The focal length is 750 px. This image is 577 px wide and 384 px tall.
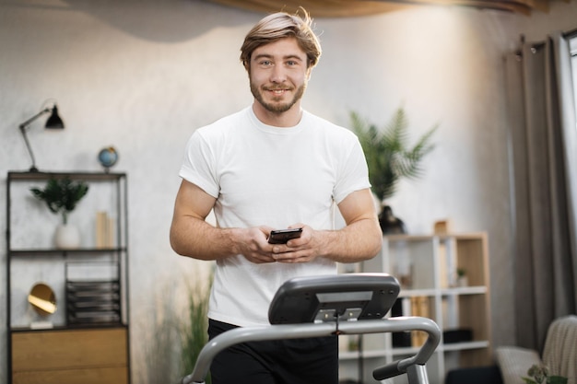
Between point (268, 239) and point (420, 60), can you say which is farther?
point (420, 60)

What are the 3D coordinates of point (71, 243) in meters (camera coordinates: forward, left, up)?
(4.69, 1.36, -0.32)

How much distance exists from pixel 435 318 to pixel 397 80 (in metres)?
1.83

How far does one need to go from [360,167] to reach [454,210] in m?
3.89

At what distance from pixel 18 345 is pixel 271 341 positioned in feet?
10.00

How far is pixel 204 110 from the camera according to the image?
525 centimetres

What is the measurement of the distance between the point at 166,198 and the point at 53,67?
114 centimetres

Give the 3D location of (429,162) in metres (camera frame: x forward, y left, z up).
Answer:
(5.79, -1.10, 0.23)

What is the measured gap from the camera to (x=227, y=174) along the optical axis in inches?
78.4

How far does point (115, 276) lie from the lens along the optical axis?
4.98 meters

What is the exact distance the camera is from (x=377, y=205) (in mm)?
5605

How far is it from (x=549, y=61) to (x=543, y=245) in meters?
1.33

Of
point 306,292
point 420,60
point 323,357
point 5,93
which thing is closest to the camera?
point 306,292

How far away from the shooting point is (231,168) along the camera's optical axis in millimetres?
1989

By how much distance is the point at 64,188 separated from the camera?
4.71 meters

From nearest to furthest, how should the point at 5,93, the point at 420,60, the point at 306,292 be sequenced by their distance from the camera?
the point at 306,292, the point at 5,93, the point at 420,60

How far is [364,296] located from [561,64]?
4.15 m

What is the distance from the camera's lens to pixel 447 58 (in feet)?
19.5

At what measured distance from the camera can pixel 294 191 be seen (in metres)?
1.99

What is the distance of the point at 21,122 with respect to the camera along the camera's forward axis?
485 centimetres

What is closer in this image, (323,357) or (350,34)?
(323,357)

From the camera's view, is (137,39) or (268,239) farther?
(137,39)

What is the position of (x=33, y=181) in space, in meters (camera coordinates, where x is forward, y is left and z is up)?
(4.86, 1.66, 0.07)
